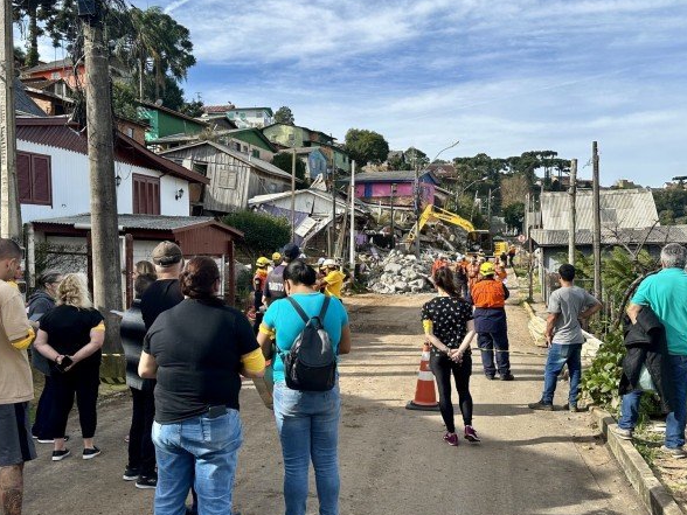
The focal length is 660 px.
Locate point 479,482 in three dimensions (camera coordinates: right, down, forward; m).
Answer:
(1.18, 1.95, 5.66)

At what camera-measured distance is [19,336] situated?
13.3ft

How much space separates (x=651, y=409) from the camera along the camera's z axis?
24.0 ft

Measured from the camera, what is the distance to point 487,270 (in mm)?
10495

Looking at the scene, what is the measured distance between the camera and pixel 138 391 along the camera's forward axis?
17.3 ft

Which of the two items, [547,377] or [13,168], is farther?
[13,168]

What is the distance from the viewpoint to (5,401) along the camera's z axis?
4073mm

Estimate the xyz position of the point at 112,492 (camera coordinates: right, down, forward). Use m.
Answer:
(-1.88, 1.92, 5.34)

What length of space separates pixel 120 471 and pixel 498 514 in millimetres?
3308

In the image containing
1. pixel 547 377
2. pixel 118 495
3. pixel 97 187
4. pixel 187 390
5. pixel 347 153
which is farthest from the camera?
pixel 347 153

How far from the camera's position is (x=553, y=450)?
667 cm

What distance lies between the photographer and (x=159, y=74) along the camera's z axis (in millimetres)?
53068

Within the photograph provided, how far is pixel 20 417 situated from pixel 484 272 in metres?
7.65

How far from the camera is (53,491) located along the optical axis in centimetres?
540

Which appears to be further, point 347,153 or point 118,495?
point 347,153

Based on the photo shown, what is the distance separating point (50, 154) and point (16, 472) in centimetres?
1406

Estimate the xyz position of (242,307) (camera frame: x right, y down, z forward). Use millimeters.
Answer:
(-2966, 1476, 19252)

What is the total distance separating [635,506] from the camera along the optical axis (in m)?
5.19

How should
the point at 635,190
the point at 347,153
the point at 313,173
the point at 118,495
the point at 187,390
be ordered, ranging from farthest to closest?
the point at 347,153, the point at 313,173, the point at 635,190, the point at 118,495, the point at 187,390

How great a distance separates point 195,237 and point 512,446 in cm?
1151

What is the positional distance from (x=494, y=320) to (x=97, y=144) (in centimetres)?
667

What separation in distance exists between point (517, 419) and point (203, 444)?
532cm

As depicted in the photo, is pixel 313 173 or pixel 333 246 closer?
pixel 333 246
